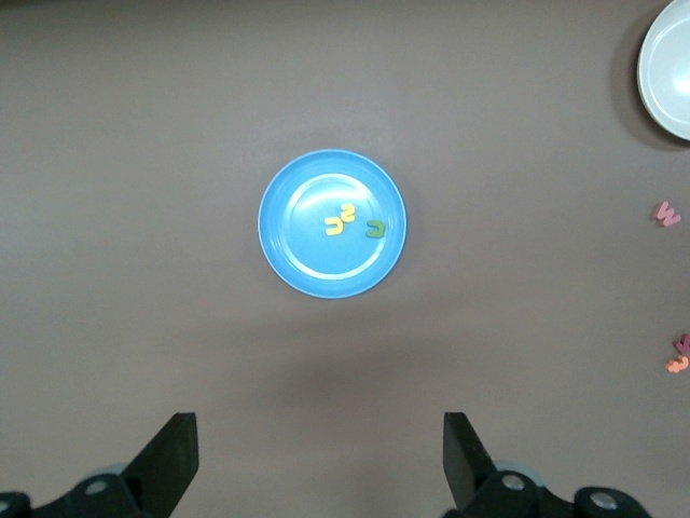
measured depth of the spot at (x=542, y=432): 61.5 cm
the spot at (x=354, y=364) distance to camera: 60.0 cm
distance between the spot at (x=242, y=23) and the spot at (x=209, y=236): 28.8 cm
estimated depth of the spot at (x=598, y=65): 56.3 cm
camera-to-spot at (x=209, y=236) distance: 58.0 cm
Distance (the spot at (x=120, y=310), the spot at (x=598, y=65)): 74.4 cm
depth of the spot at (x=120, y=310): 58.8 cm
